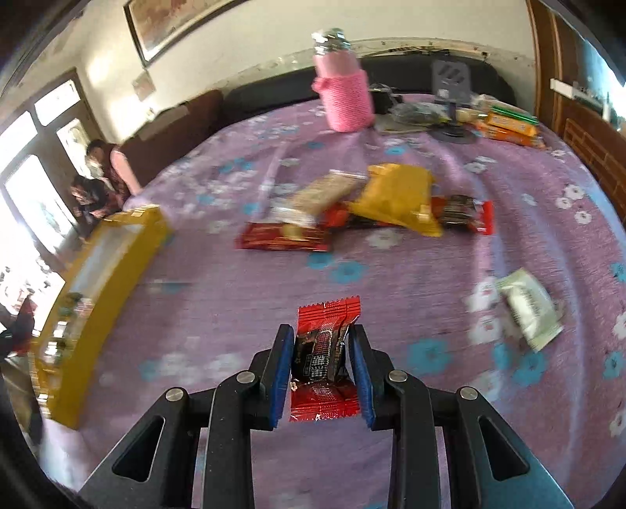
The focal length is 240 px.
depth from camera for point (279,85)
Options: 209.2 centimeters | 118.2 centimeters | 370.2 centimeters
118.2 centimeters
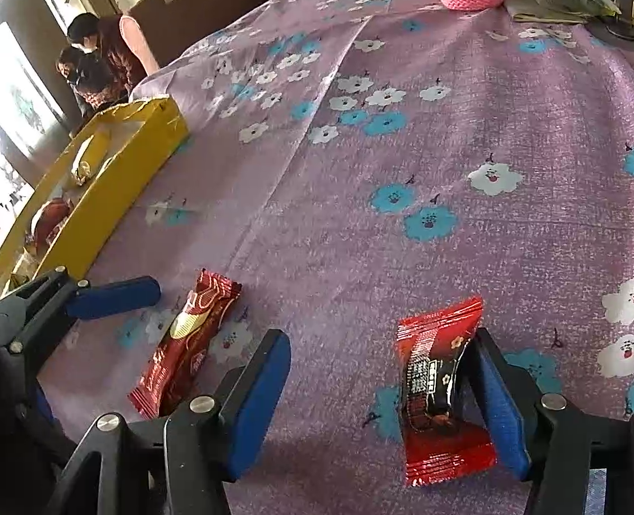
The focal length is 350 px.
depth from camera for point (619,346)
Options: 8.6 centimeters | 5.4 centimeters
8.6 centimeters
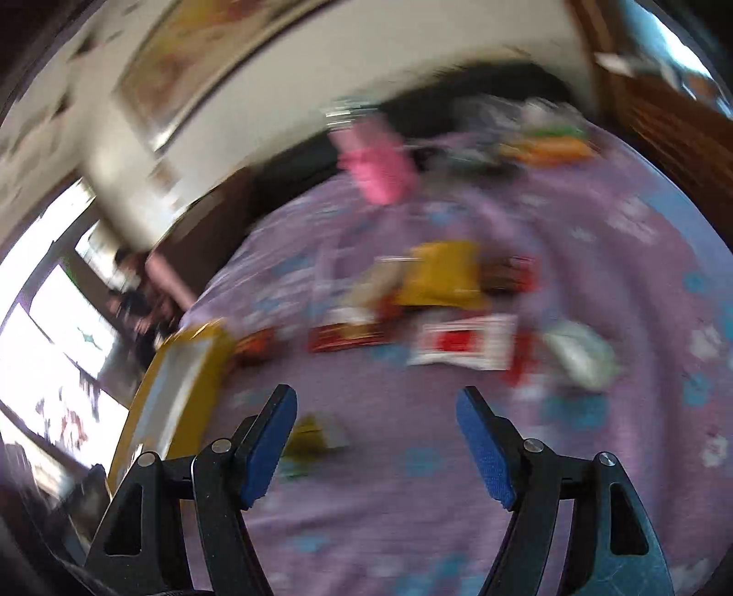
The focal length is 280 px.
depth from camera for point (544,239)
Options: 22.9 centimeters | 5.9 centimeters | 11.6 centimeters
22.9 centimeters
